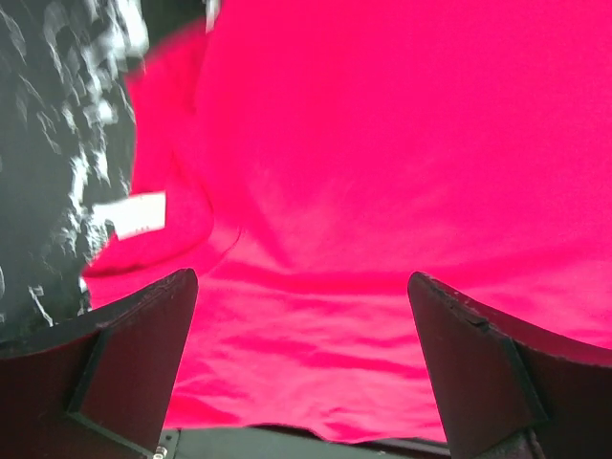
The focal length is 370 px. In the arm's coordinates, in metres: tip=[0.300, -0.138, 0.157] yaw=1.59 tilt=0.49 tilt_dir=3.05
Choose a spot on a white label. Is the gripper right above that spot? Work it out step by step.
White label: at (139, 212)
Spot straight below the gripper: (294, 188)
Gap right in the picture ≈ -0.121 m
Gap up in the picture ≈ -0.021 m
Picture right, in the arm's axes = (cos(yaw), sin(yaw)) = (cos(1.59), sin(1.59)) = (-0.019, 1.000)
Picture up, in the arm's axes = (-sin(yaw), cos(yaw)) = (-1.000, -0.019)
Move = gap right × picture right + gap up × picture up = -0.121 × (-0.019, 1.000) + (-0.021) × (-1.000, -0.019) = (0.023, -0.121) m
New position = tip + move = (0.300, -0.138) + (0.023, -0.121) = (0.323, -0.259) m
Length of the move = √(0.023² + (-0.121)²) = 0.123 m
Lined up (within 0.02 m)? 0.123 ≥ 0.02, so no
